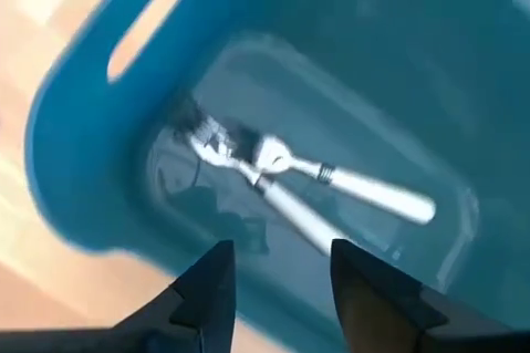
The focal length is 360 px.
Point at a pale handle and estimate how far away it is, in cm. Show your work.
Position in the image: (407, 204)
Endpoints: (298, 160), (433, 214)
Apparent size = √((433 - 298)² + (214 - 160)²) = 145 px
True size ≈ 11.0 cm
Distance from the camera = focal length × true size / apparent size = 360 × 11.0 / 145 = 27.3 cm
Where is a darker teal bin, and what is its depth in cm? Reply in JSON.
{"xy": [432, 93], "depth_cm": 22.1}
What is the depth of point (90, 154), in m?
0.173
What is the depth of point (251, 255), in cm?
25.1
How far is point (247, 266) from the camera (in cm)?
25.0
